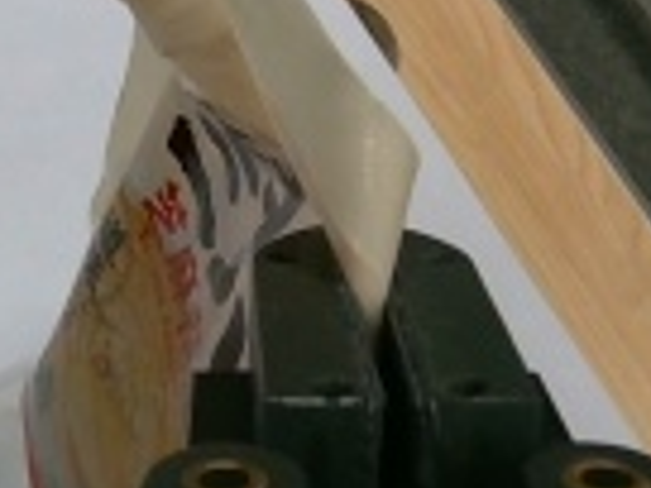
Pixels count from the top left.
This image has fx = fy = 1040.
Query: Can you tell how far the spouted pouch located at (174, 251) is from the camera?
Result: 5.6 in.
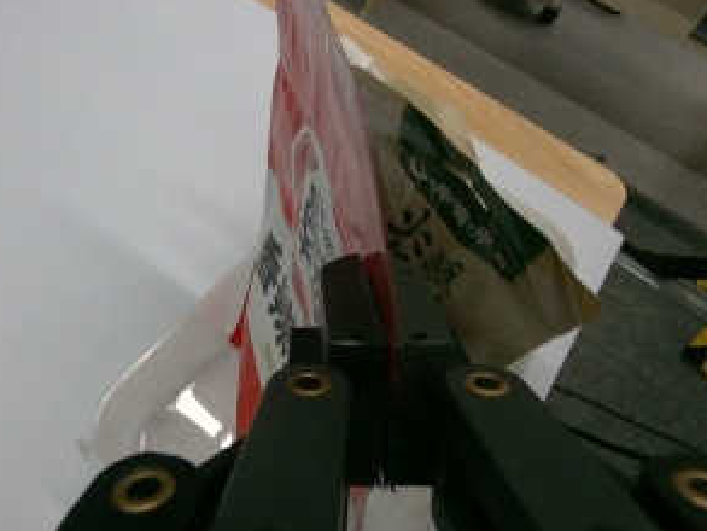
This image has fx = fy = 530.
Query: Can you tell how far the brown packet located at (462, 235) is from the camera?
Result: 7.9 in.
